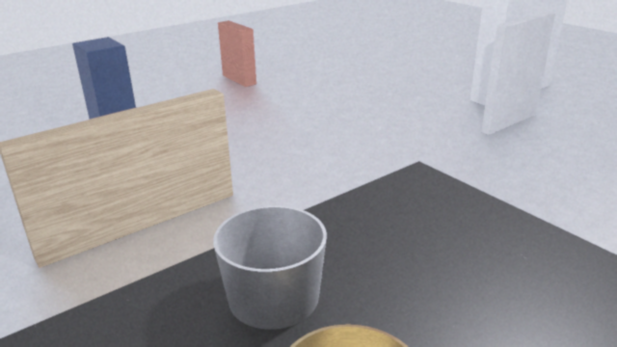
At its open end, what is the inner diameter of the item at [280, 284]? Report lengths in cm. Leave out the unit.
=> 13
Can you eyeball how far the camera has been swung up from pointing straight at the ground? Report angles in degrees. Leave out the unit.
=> 61
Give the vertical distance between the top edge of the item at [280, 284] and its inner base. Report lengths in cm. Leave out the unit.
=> 9
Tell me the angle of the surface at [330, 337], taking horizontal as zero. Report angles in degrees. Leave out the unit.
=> 83
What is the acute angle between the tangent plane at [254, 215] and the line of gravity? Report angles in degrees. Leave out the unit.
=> 7
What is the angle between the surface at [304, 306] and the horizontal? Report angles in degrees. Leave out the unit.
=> 84
